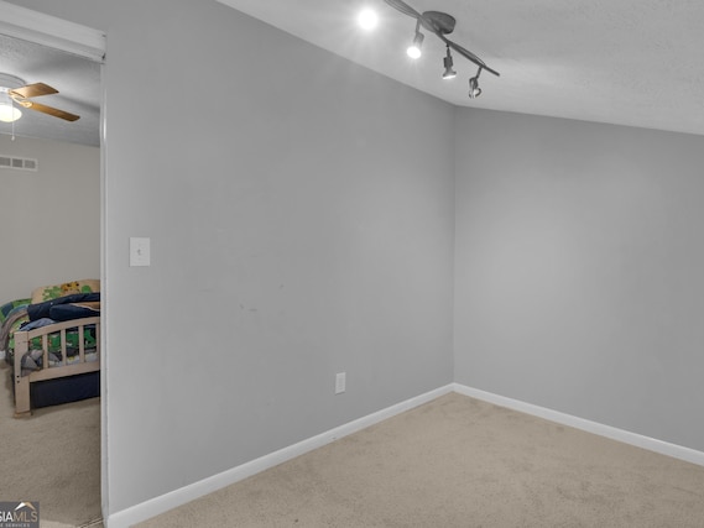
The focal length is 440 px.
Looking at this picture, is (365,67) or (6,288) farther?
(6,288)

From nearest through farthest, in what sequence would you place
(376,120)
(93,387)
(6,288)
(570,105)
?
(570,105) < (376,120) < (93,387) < (6,288)

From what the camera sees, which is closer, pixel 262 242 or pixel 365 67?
pixel 262 242

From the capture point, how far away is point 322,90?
2.65m

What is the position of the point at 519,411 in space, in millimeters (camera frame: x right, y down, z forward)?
(1241, 1094, 3285)

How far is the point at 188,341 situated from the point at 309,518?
38.5 inches

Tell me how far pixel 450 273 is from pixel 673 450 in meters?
1.83

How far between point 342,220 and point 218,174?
868 mm

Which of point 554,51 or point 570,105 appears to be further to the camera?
point 570,105

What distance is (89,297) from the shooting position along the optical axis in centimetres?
413

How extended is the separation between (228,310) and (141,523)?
1.00m

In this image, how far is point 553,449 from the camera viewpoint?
268 cm

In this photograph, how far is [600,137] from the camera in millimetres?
2865

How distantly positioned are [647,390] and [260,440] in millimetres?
2332

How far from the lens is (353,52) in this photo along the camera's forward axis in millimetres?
2645

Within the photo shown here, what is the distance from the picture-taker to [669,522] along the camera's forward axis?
1976 millimetres

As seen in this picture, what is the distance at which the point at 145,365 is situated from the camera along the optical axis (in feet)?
6.52

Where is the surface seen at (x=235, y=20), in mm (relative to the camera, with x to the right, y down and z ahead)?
(-583, -1223, 2233)

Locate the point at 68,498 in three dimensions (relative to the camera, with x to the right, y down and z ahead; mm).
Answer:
(-1351, 1122, 2131)

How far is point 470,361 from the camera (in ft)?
11.8

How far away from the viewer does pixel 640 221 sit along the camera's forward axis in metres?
2.71

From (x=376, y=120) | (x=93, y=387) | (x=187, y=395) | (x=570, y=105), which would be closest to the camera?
(x=187, y=395)

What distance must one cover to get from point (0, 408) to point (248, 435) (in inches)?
91.6
